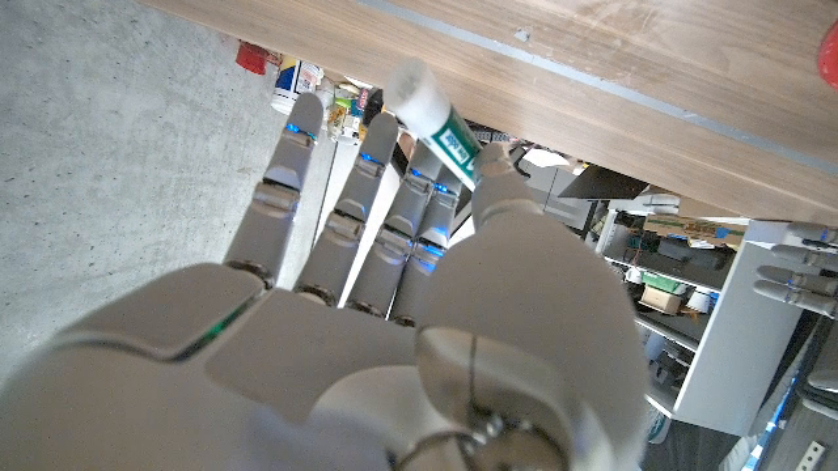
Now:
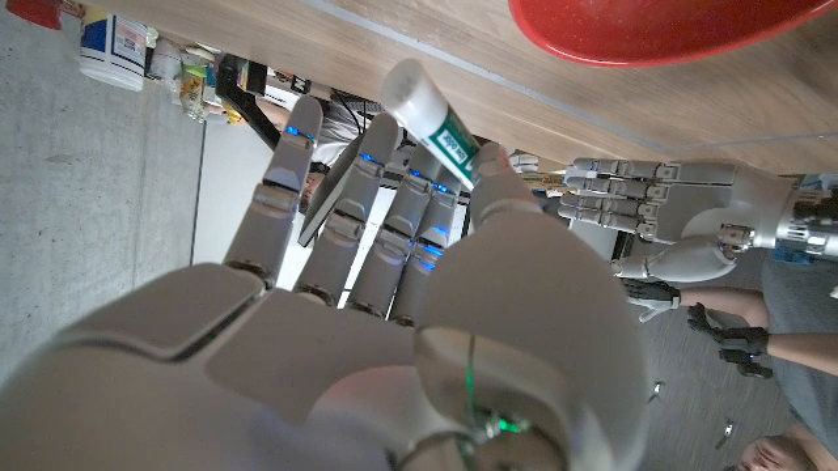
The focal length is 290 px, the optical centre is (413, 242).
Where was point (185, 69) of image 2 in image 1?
[335, 101]
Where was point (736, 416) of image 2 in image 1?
out of view
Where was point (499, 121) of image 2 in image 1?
[670, 163]
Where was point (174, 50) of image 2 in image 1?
[330, 86]
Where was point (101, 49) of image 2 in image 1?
[288, 88]
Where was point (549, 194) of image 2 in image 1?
[693, 244]
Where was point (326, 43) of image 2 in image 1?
[488, 83]
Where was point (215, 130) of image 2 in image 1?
[343, 150]
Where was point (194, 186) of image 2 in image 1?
[321, 196]
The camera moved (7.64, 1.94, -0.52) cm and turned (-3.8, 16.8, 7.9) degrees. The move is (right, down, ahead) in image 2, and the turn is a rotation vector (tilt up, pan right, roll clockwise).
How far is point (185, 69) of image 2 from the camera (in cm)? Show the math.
Same point in image 1: (335, 101)
Lens distortion: small, but non-square pixels can throw off triangulation
Depth ≈ 103.9 cm
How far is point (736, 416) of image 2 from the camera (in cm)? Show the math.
Same point in image 1: out of view, so can't triangulate
Depth ≈ 146.5 cm
